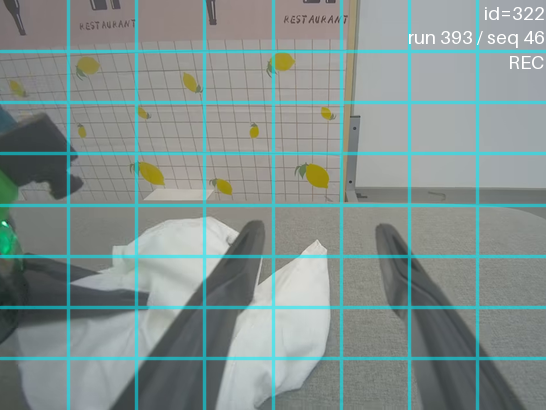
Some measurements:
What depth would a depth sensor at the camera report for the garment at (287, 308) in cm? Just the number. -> 24.2
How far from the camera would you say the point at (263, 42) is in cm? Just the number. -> 77.2
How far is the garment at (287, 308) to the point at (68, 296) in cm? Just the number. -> 16.0
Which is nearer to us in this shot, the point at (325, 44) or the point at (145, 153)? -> point at (325, 44)
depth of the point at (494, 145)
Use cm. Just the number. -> 93.1
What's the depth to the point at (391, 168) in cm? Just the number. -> 104.1
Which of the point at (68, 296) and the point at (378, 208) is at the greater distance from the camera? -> point at (378, 208)
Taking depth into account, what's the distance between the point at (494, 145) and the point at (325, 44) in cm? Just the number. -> 73.4
